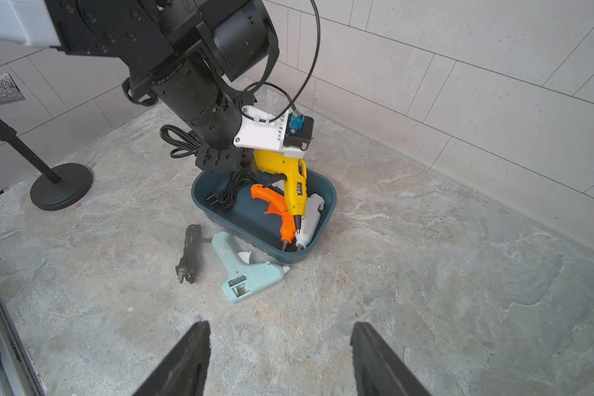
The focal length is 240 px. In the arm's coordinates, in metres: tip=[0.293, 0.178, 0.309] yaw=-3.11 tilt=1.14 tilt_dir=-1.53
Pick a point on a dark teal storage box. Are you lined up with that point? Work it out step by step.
Dark teal storage box: at (244, 215)
Spot straight below the gripper: (284, 382)
Gap right in the picture ~ -0.079 m
Gap up in the picture ~ 0.252 m
Picture right, in the arm's axes = (cos(yaw), sin(yaw)) = (cos(-3.11), sin(-3.11)) = (-1.000, -0.032)
Picture up, in the arm's axes = (-sin(yaw), cos(yaw)) = (0.032, -1.000)
Move = gap right * picture right + gap up * picture up = -0.079 * (-1.000, -0.032) + 0.252 * (0.032, -1.000) = (0.087, -0.249) m
Goal = tip + move = (0.293, 0.178) + (0.087, -0.249) = (0.380, -0.071) m
Distance to move = sqrt(0.087**2 + (-0.249)**2) = 0.264 m
Lined up (within 0.02 m)? 0.264 >= 0.02, so no
